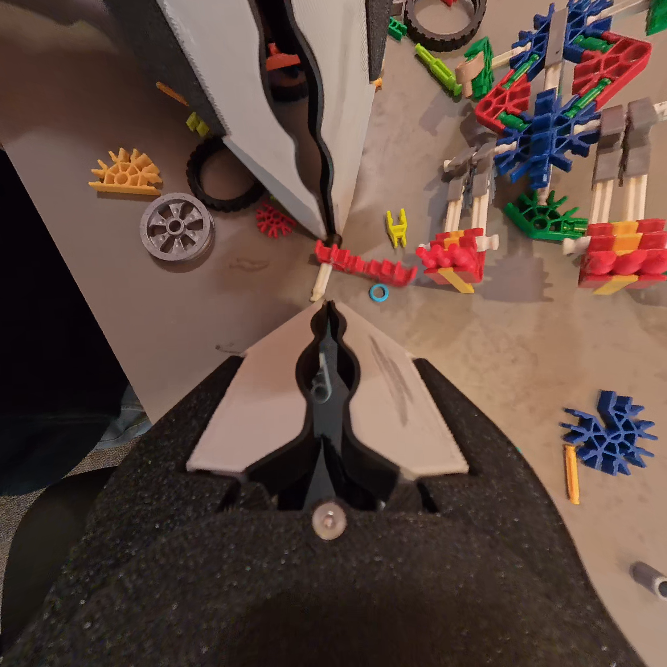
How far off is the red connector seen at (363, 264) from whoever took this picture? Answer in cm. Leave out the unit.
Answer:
15.0
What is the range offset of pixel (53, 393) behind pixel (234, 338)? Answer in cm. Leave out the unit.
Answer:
5.1
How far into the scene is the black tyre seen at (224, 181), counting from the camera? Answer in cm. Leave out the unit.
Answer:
16.6
